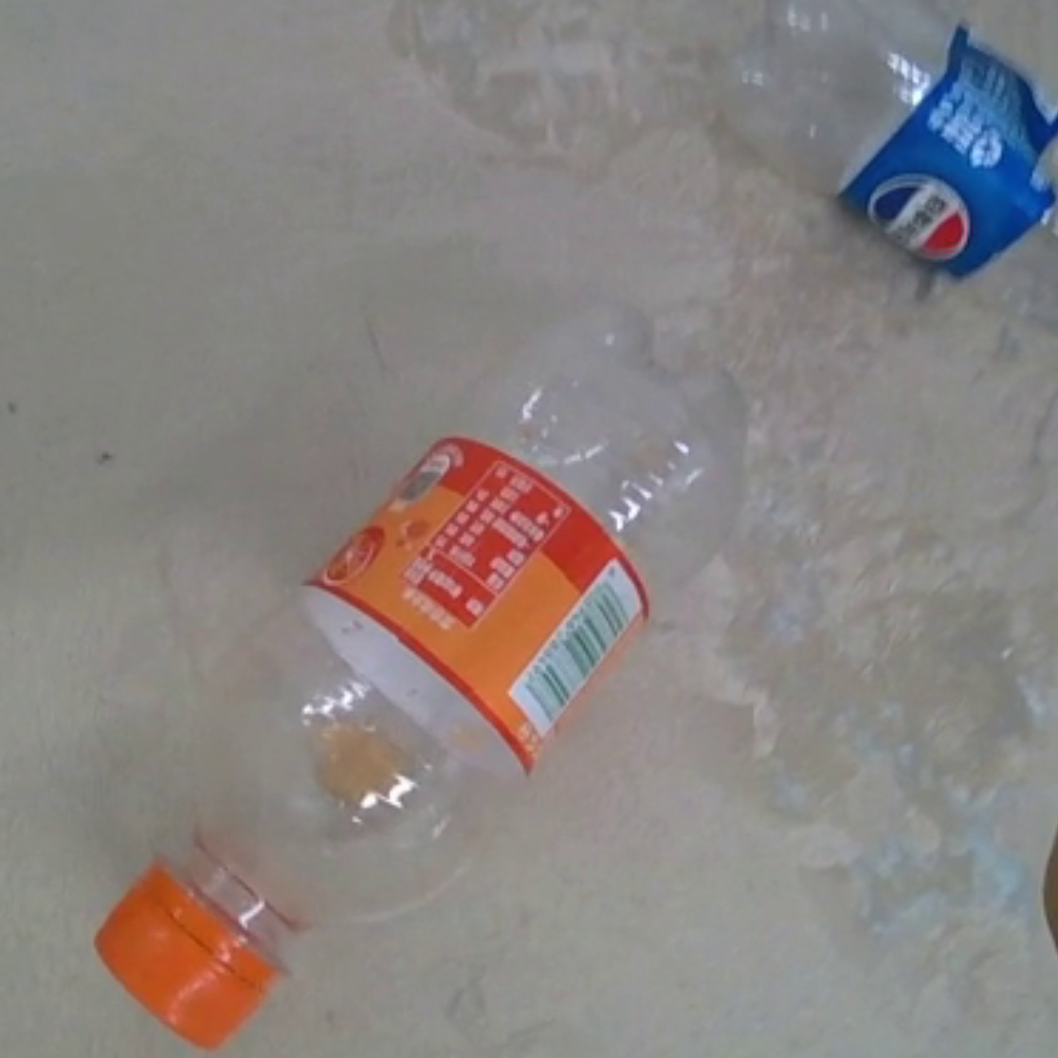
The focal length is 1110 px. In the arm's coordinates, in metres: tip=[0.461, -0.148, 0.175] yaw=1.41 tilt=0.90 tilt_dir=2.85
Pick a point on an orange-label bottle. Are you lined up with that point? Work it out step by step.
Orange-label bottle: pixel (484, 590)
Spot straight below the gripper: (384, 901)
Offset right in the image ≈ 0.014 m
Offset up in the image ≈ 0.051 m
Image right, in the arm's axes = (cos(yaw), sin(yaw)) = (cos(1.41), sin(1.41)) = (0.160, 0.987)
Image up, in the arm's axes = (-sin(yaw), cos(yaw)) = (-0.987, 0.160)
Move = offset right * image right + offset up * image up = 0.014 * (0.160, 0.987) + 0.051 * (-0.987, 0.160) = (-0.048, 0.022) m
Goal = tip + move = (0.461, -0.148) + (-0.048, 0.022) = (0.413, -0.126) m
Distance to move = sqrt((-0.048)^2 + 0.022^2) = 0.053 m
Lined up (within 0.02 m)? 0.053 >= 0.02, so no
